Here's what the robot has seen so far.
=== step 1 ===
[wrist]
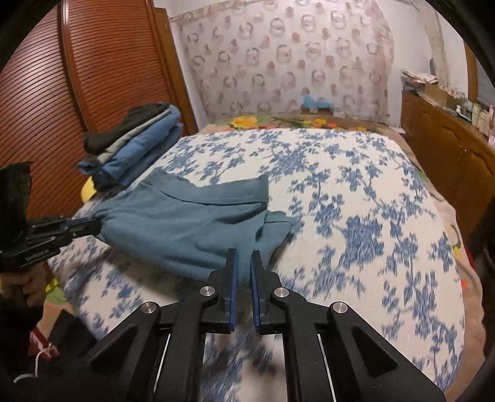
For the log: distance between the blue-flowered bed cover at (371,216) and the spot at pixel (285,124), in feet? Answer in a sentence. The 3D distance between the blue-flowered bed cover at (371,216) and the spot at pixel (285,124) comes to 3.8 feet.
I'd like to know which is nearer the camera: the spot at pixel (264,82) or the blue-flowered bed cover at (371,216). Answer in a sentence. In the comparison between the spot at pixel (264,82) and the blue-flowered bed cover at (371,216), the closer to the camera is the blue-flowered bed cover at (371,216).
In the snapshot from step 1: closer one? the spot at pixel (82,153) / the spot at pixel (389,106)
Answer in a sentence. Of the spot at pixel (82,153) and the spot at pixel (389,106), the shallower in depth is the spot at pixel (82,153).
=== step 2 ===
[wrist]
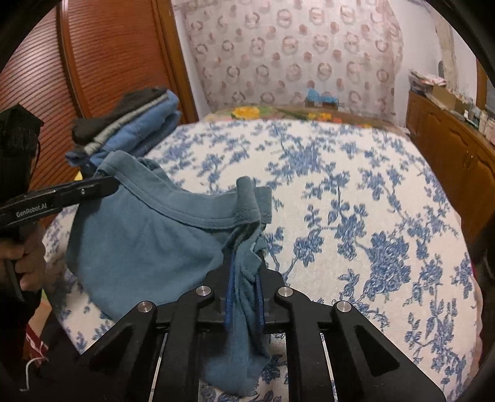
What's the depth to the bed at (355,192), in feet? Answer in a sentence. The bed at (355,192) lies at roughly 0.6 feet from the camera.
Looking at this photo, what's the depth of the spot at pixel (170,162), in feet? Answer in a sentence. Looking through the camera, the spot at pixel (170,162) is about 1.0 feet away.
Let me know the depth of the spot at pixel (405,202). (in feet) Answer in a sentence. The distance from the camera to the spot at pixel (405,202) is 0.5 feet.
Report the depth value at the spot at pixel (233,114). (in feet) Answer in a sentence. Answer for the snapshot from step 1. Seen from the camera, the spot at pixel (233,114) lies at a depth of 6.9 feet.
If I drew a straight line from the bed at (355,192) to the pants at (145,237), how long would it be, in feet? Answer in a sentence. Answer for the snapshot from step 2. The 3D distance between the bed at (355,192) and the pants at (145,237) comes to 0.7 feet.
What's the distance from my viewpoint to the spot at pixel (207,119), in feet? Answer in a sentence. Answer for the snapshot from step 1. The spot at pixel (207,119) lies at roughly 7.4 feet from the camera.
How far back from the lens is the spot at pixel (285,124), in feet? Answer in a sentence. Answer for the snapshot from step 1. The distance from the camera to the spot at pixel (285,124) is 3.9 feet.
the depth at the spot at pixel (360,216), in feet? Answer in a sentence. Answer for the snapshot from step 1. Seen from the camera, the spot at pixel (360,216) lies at a depth of 0.6 feet.
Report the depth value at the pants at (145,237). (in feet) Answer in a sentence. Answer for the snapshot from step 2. The camera sees the pants at (145,237) at a depth of 0.5 feet.
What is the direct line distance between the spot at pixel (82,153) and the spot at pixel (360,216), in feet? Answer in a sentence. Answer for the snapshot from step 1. The distance from the spot at pixel (82,153) to the spot at pixel (360,216) is 3.5 feet.
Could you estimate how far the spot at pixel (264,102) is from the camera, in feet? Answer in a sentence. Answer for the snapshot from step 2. Seen from the camera, the spot at pixel (264,102) lies at a depth of 6.2 feet.
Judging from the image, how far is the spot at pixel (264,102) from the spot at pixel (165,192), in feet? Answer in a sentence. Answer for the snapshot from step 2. The vector from the spot at pixel (264,102) to the spot at pixel (165,192) has a length of 6.8 feet.
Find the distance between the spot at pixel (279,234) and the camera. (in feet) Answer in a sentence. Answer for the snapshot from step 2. The depth at the spot at pixel (279,234) is 0.5 feet.
